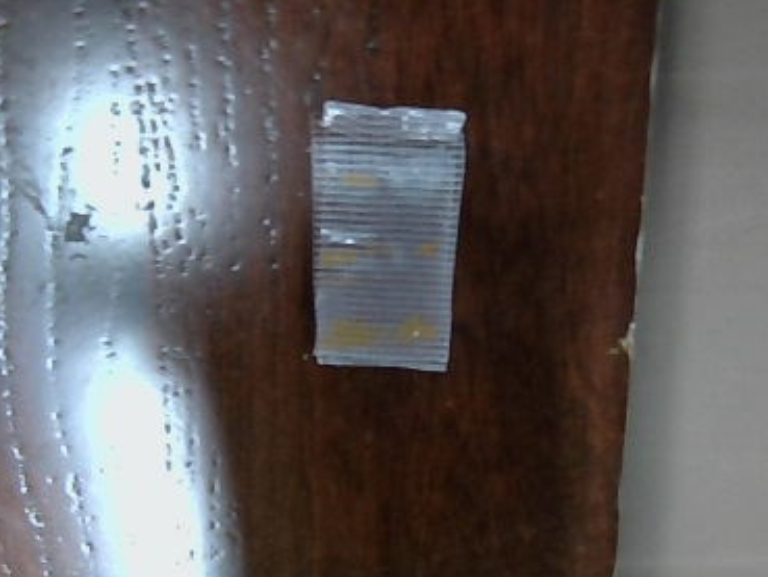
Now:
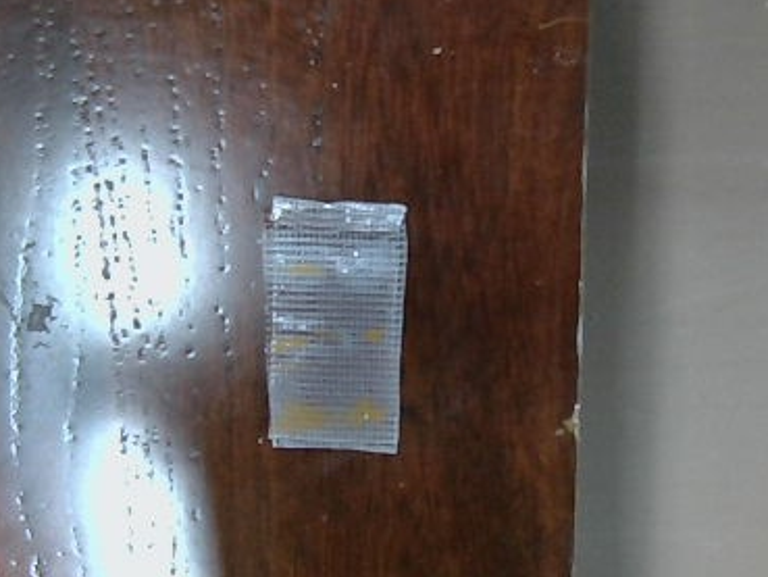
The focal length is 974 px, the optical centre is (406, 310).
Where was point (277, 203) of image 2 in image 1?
[329, 108]
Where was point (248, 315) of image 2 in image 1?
[295, 227]
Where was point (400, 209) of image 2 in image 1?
[459, 116]
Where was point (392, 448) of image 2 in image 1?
[441, 366]
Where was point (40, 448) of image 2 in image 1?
[77, 364]
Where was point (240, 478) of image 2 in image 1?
[285, 395]
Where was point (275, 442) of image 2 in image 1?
[321, 359]
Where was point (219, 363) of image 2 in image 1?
[264, 277]
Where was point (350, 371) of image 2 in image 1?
[401, 287]
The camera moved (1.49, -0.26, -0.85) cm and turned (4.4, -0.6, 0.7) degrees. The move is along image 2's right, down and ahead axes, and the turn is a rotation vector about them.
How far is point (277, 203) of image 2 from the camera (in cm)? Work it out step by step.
Same point in image 1: (329, 108)
Lens distortion: small
Without the rotation = (329, 108) rotated by (-4.4, 0.6, -0.7) degrees = (338, 186)
Disparity in x = 338 - 277 = 61 px
Pixels from centre = 338 - 406 = -68 px
Depth = (focal length * move right - pixels from centre * move ahead) / disparity = (974 * 1.49 - (-68) * (-0.85)) / 61 = (1451.26 - 57.8) / 61 = 1393.46 / 61 = 22.8 cm
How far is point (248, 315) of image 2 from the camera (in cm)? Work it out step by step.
Same point in image 1: (295, 227)
Lens distortion: small
Without the rotation = (295, 227) rotated by (-4.4, 0.6, -0.7) degrees = (305, 303)
Disparity in x = 305 - 248 = 57 px
Pixels from centre = 305 - 406 = -101 px
Depth = (focal length * move right - pixels from centre * move ahead) / disparity = (974 * 1.49 - (-101) * (-0.85)) / 57 = (1451.26 - 85.85) / 57 = 1365.41 / 57 = 24.0 cm
